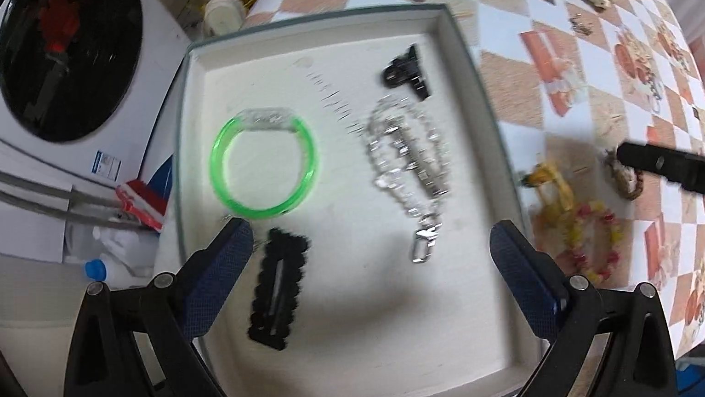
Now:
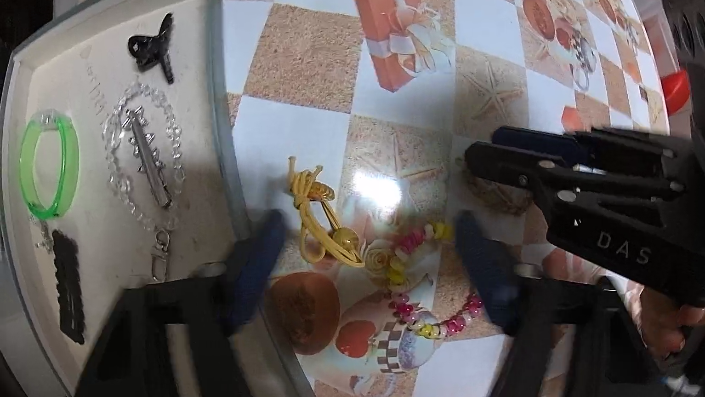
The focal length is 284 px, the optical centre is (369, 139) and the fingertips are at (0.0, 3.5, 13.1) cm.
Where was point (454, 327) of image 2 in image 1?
[605, 274]
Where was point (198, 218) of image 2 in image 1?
[462, 204]
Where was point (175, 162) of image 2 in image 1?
[442, 161]
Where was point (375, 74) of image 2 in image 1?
[551, 105]
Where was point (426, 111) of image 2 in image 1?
[579, 130]
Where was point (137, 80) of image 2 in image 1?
[389, 94]
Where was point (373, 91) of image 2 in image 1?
[552, 116]
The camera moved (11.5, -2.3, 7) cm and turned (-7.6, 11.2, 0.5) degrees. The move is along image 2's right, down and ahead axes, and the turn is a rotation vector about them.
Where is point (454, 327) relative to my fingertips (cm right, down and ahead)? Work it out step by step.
Same point in image 1: (605, 274)
Lens distortion: too large to triangulate
Estimated depth ≈ 13.7 cm
Right of the camera ≈ 5.1 cm
Down from the camera ≈ 11.2 cm
Offset = (right, down, depth) − fingertips = (5.1, 11.2, 13.7) − (0.0, 3.5, 13.1) = (5.1, 7.7, 0.6) cm
Is that point where the fingertips would close? no
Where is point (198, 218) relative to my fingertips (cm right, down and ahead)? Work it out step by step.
Same point in image 1: (462, 204)
Lens distortion: too large to triangulate
Estimated depth ≈ 12.5 cm
Right of the camera ≈ -9.0 cm
Down from the camera ≈ 4.1 cm
Offset = (right, down, depth) − fingertips = (-9.0, 4.1, 12.5) − (0.0, 3.5, 13.1) = (-9.0, 0.6, -0.6) cm
Is that point where the fingertips would close? no
